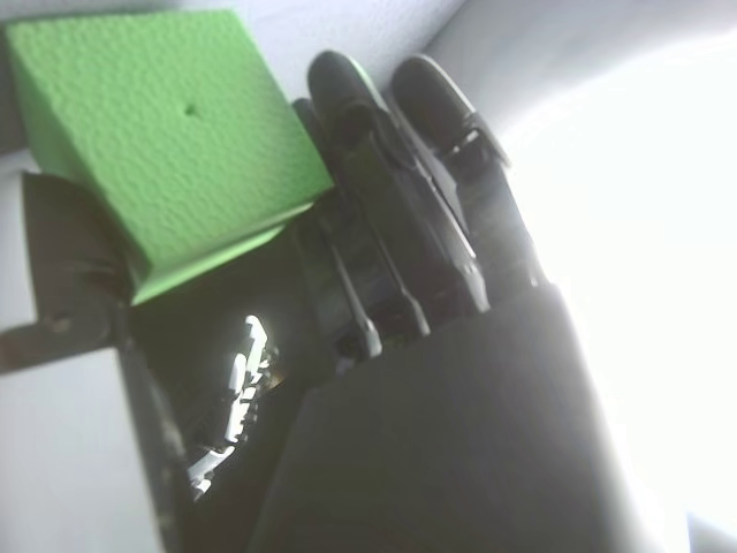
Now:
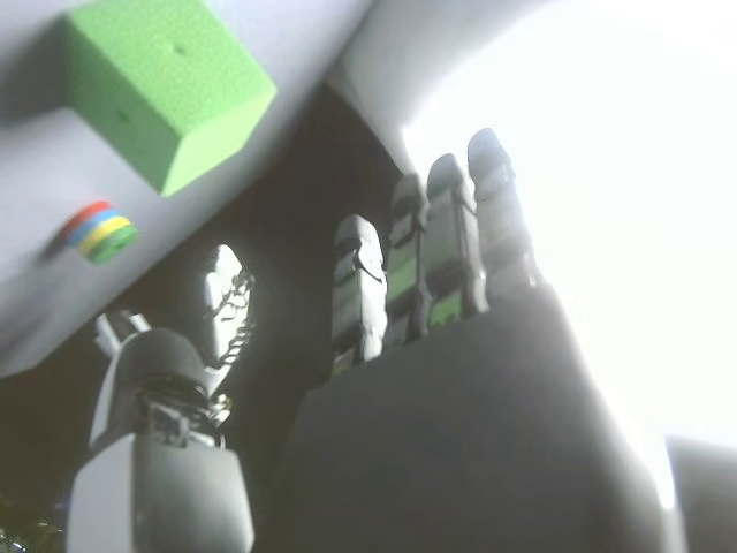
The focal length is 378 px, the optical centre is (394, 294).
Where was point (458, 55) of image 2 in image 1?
[550, 88]
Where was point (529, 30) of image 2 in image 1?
[653, 66]
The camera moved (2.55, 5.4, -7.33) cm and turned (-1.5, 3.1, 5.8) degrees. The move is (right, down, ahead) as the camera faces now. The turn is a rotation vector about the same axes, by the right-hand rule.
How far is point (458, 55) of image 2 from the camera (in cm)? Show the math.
Match in image 1: (550, 88)
Lens distortion: small
Corrected for the turn = (550, 88) rotated by (1.5, -3.1, -5.8) degrees = (507, 65)
Shift in x = 507 - 458 = 49 px
Pixels from centre = 507 - 394 = 113 px
Depth = (focal length × move right - pixels from centre × move ahead) / shift = (378 × 2.55 - 113 × (-7.33)) / 49 = (963.9 - (-828.29)) / 49 = 1792.19 / 49 = 36.6 cm
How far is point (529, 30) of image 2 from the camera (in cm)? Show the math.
Match in image 1: (653, 66)
Lens distortion: small
Corrected for the turn = (653, 66) rotated by (1.5, -3.1, -5.8) degrees = (604, 36)
Shift in x = 604 - 529 = 75 px
Pixels from centre = 604 - 394 = 210 px
Depth = (focal length × move right - pixels from centre × move ahead) / shift = (378 × 2.55 - 210 × (-7.33)) / 75 = (963.9 - (-1539.3)) / 75 = 2503.2 / 75 = 33.4 cm
